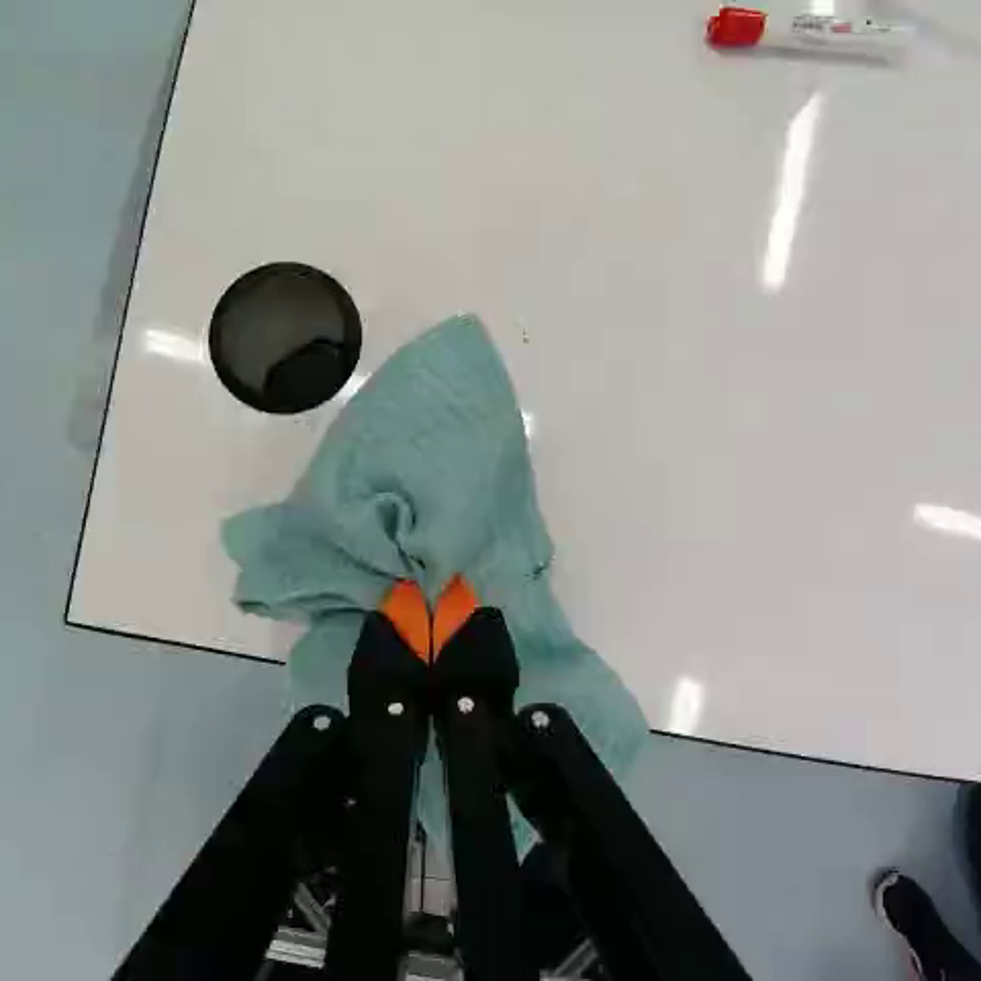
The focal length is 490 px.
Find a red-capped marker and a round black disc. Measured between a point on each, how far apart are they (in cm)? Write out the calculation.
Red-capped marker: pixel (806, 31), depth ≈ 27.4 cm
Round black disc: pixel (283, 338), depth ≈ 28.9 cm
Offset in the image plane ≈ 35.6 cm
Depth offset = 28.9 - 27.4 = 1.5 cm
Total distance = sqrt(offset in the image plane^2 + depth offset^2) = sqrt(35.6^2 + 1.5^2) = 35.6 cm
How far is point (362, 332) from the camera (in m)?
0.291
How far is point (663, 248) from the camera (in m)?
0.288
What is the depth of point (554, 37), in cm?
29.1
